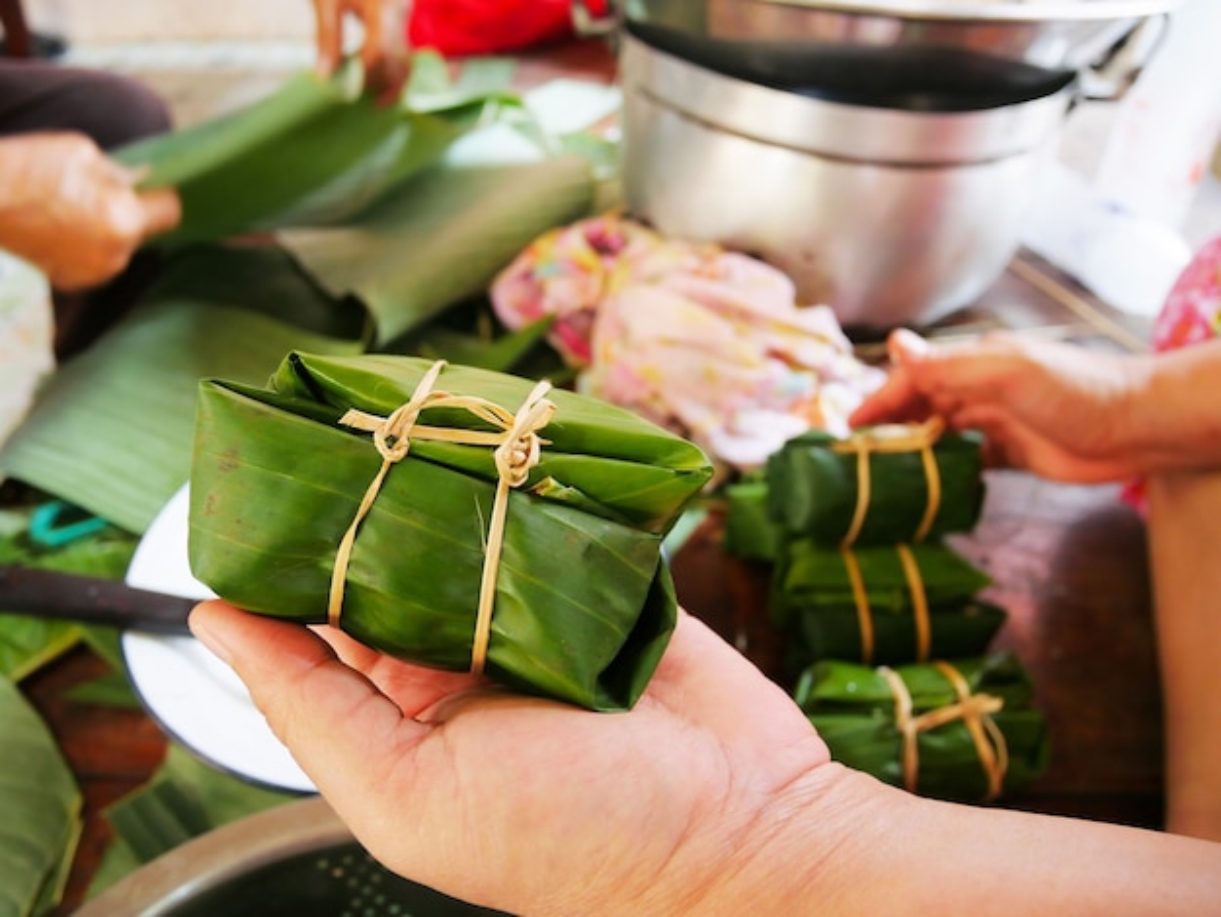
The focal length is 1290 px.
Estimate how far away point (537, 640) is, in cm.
39.3
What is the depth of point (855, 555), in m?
0.594
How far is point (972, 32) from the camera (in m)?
0.624
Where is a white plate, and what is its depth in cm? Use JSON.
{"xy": [197, 674], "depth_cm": 51.5}
